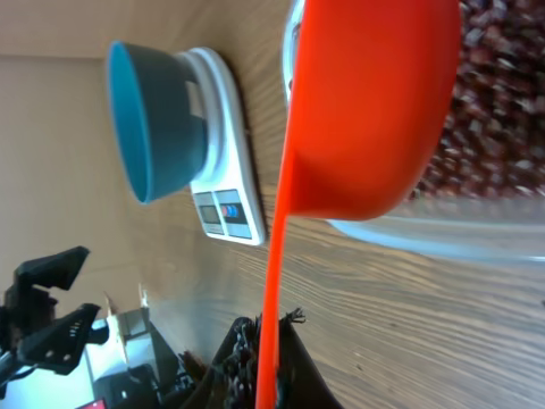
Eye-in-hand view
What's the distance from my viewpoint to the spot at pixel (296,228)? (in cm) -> 33.4
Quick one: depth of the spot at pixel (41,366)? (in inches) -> 15.3
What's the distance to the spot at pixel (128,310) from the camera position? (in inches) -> 46.3
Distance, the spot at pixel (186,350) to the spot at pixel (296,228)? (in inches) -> 23.3
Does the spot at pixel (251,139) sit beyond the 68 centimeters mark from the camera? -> No
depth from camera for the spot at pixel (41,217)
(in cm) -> 99.8
